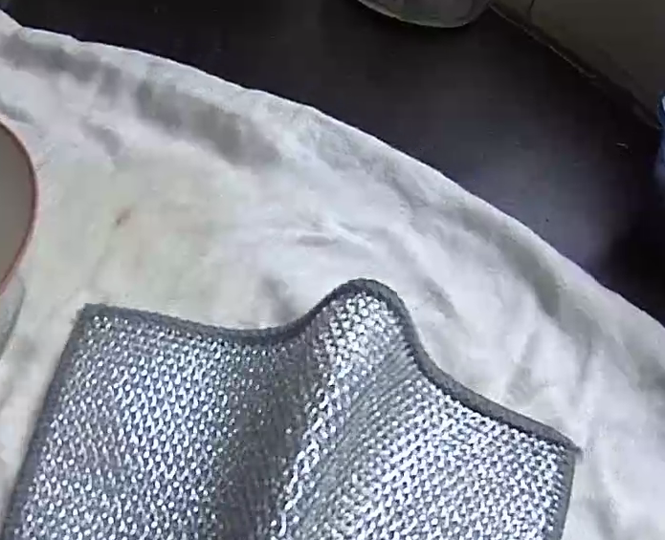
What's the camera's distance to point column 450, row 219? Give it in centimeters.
26.3 cm

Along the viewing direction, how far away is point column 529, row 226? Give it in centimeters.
27.9 cm

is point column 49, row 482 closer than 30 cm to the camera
Yes

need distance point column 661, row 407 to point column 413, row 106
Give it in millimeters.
171 mm

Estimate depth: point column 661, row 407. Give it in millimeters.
222 mm

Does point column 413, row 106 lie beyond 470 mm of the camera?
No

